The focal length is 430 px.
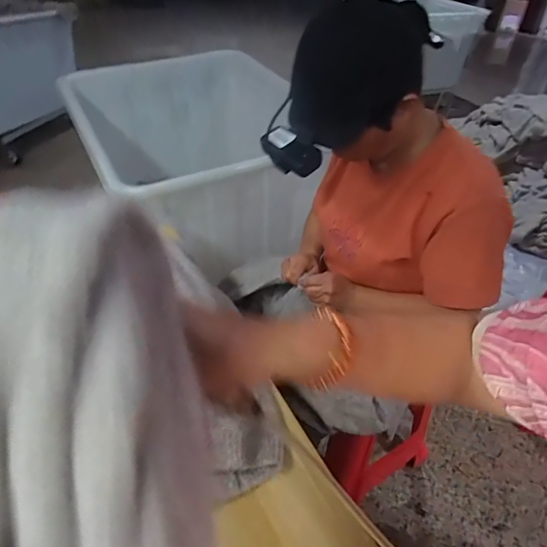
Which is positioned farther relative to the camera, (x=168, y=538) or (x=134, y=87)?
(x=134, y=87)

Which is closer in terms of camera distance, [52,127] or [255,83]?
[255,83]

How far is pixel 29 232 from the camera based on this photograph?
197 millimetres

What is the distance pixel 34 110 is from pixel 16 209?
2.494 m

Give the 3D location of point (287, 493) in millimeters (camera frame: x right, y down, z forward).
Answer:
(19, 309, 605)

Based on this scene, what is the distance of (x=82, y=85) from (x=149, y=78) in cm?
22.7

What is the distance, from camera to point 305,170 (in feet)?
2.085

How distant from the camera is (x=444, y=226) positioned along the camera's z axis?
0.689 m

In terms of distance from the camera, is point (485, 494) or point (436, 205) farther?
point (485, 494)

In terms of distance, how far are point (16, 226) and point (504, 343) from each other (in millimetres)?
308

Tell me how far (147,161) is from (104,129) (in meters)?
0.195

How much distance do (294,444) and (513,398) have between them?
1.356 feet

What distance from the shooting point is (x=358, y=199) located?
88.5cm

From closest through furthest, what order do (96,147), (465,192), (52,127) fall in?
(465,192), (96,147), (52,127)

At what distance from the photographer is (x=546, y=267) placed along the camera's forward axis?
214.2cm

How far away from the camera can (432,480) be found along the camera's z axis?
134.2cm

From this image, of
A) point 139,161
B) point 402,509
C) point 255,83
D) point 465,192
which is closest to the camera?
point 465,192

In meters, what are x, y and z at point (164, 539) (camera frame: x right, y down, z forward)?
(-0.035, 0.085, 0.139)

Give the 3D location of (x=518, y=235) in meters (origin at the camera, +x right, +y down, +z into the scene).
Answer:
(1.287, -0.198, 2.263)

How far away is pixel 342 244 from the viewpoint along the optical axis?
2.905ft

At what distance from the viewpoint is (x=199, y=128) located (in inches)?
65.41

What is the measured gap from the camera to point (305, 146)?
0.632 m

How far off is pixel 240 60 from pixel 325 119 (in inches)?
36.89
